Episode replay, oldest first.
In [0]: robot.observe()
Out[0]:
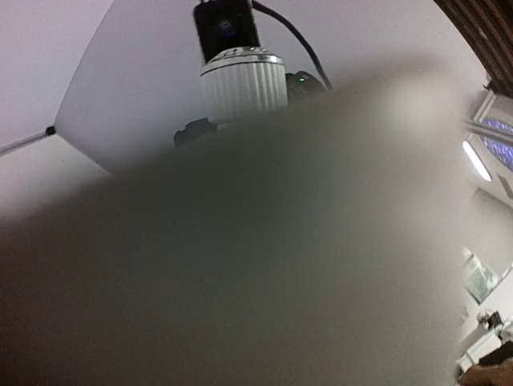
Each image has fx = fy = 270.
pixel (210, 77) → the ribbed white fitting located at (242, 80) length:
13 millimeters
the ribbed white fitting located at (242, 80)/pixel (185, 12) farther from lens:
Pixel (185, 12)
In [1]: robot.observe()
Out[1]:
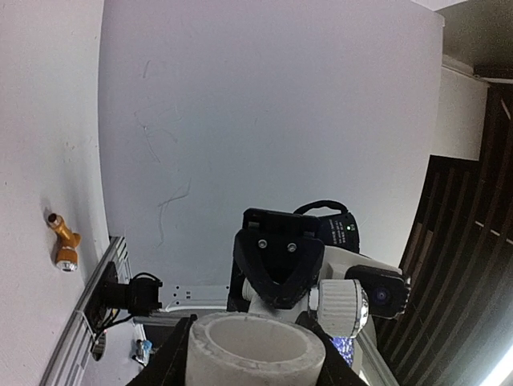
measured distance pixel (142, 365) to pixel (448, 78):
2051 millimeters
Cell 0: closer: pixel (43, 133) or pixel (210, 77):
Pixel (210, 77)
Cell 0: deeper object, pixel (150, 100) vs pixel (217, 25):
Pixel (150, 100)
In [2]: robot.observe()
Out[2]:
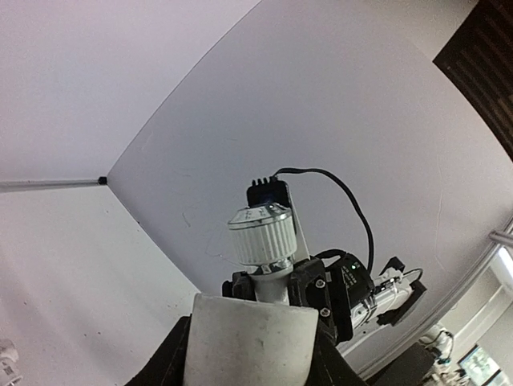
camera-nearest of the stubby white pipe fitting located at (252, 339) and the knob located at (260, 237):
The stubby white pipe fitting
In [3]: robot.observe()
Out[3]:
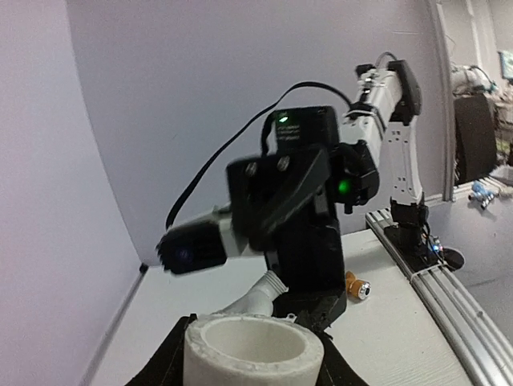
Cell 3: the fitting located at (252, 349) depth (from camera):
75 millimeters
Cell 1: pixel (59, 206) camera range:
402 millimeters
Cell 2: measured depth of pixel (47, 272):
392 millimeters
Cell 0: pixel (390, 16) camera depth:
568 millimeters
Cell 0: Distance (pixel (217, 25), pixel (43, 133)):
783 millimeters
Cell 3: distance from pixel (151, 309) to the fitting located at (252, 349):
669 millimeters
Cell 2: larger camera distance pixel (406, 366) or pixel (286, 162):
Pixel (406, 366)
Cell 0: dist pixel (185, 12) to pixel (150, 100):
245 millimeters
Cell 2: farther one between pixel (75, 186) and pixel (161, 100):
Pixel (161, 100)
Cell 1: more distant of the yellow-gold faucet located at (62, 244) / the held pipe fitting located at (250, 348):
The yellow-gold faucet
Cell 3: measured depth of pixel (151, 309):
633 millimeters
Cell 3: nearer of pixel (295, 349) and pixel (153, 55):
Pixel (295, 349)
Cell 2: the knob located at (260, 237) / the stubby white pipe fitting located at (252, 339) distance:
77 millimeters
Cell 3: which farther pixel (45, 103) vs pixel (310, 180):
Pixel (45, 103)
